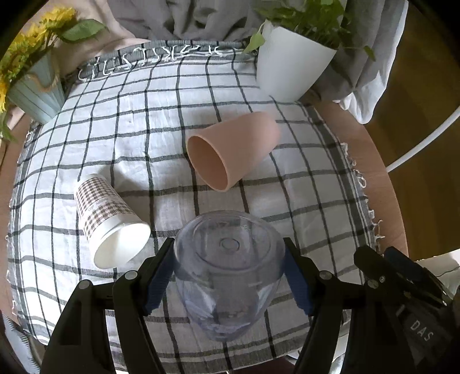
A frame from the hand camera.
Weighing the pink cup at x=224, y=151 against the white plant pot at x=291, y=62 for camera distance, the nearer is the pink cup.
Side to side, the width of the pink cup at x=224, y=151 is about 6.6 cm.
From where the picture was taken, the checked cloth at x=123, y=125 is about 24.1 cm away.
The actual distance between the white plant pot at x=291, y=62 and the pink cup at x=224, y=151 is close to 22.1 cm.
